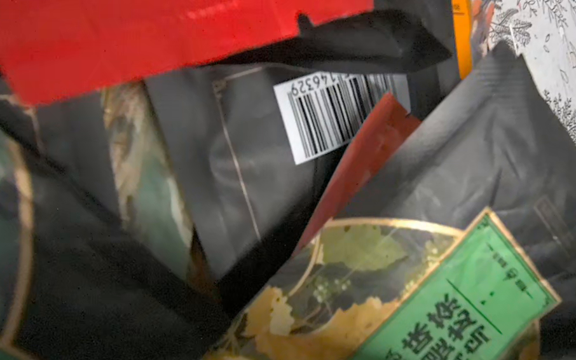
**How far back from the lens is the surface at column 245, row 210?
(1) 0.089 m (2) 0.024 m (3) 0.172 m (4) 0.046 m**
(1)

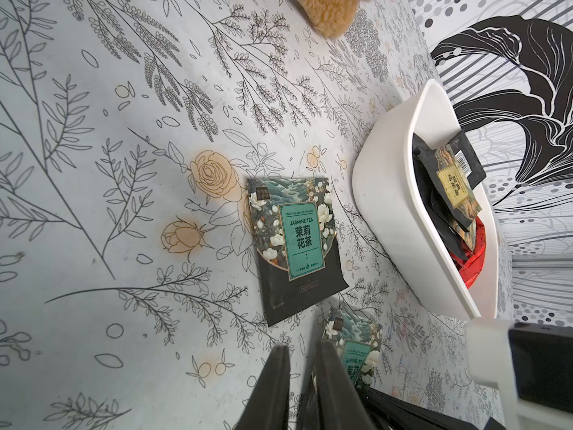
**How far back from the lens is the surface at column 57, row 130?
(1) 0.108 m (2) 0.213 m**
(1)

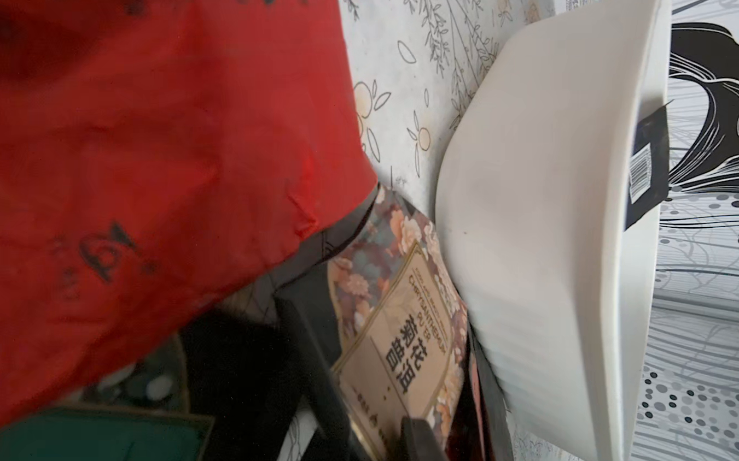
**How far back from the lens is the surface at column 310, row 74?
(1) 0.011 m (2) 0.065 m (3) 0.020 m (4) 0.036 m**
(2)

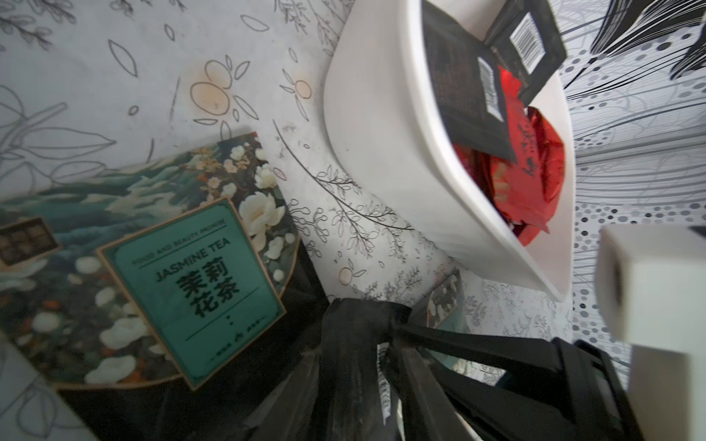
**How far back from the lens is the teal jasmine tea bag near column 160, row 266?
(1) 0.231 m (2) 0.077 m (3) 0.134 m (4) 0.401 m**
(2)

